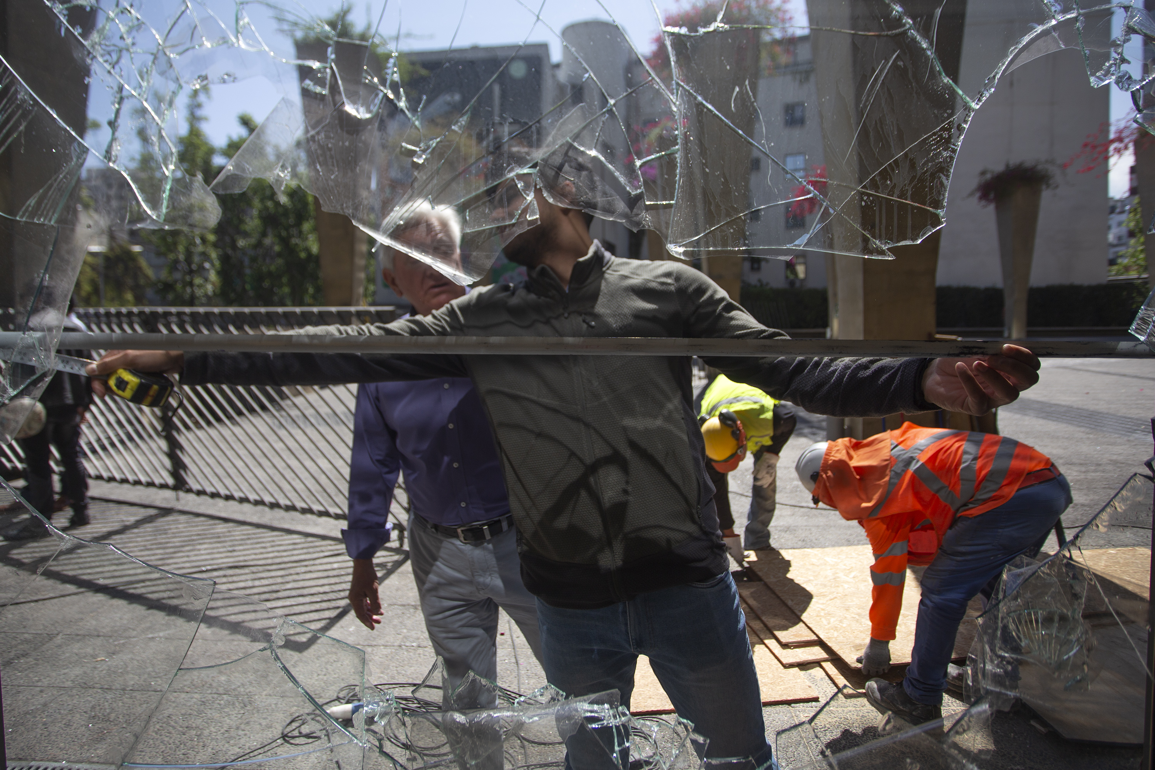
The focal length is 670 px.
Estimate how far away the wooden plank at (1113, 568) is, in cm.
146.5
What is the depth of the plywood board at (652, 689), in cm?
269.1
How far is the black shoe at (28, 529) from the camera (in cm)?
165.4
